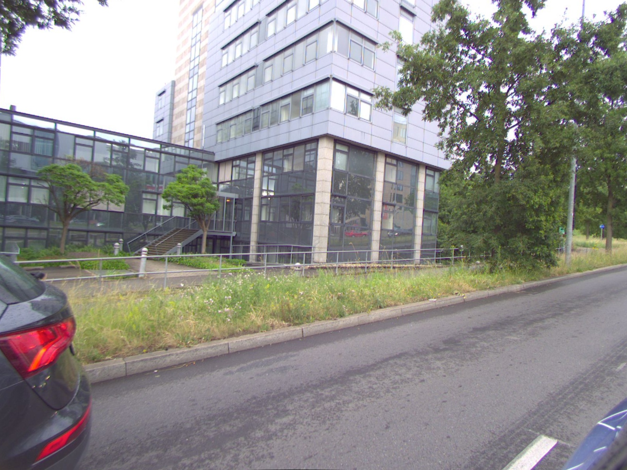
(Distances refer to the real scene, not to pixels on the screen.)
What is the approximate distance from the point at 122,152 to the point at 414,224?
2349cm

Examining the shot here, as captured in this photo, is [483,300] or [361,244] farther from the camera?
[361,244]

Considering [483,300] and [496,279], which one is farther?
[496,279]

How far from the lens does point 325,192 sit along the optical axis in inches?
948

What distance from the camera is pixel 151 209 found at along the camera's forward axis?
31.8 metres

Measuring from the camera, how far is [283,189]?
1074 inches

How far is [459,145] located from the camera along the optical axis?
14056 millimetres

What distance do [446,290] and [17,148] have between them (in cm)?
3512

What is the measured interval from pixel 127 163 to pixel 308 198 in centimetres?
1525

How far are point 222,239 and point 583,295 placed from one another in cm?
3002

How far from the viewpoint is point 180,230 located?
27.7m

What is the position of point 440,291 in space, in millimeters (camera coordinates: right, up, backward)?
(2771, -1193, -8684)

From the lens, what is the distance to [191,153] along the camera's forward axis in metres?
33.5

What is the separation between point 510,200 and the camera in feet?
40.6

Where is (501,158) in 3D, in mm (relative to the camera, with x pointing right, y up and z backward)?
(6554, 2572, -13835)

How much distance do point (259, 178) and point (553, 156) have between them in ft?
67.2

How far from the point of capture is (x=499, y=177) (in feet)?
45.5

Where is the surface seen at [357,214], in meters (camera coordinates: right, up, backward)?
(2.90, 1.31, -26.19)

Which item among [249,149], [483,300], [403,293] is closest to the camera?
[403,293]

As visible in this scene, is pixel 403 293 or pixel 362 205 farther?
pixel 362 205

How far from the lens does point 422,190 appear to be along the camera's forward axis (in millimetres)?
30651

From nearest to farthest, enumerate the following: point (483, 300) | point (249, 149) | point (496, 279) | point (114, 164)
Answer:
1. point (483, 300)
2. point (496, 279)
3. point (249, 149)
4. point (114, 164)

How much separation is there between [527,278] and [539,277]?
64cm
